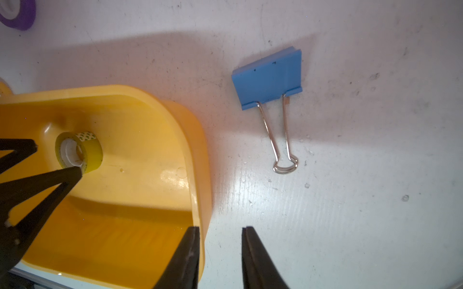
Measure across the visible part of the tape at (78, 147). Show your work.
Real span ≈ 5.4 cm
Opposite edges: (55, 153), (102, 152)
Apparent span = √((102 − 55)² + (153 − 152)²) = 47 px
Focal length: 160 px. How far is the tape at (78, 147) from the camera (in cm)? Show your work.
Distance = focal length × real span / apparent span = 160 × 5.4 / 47 = 18.4 cm
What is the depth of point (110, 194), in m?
0.208
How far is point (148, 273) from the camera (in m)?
0.157
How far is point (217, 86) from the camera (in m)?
0.150
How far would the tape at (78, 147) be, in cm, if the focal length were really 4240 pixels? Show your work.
Distance = focal length × real span / apparent span = 4240 × 5.4 / 47 = 487.1 cm
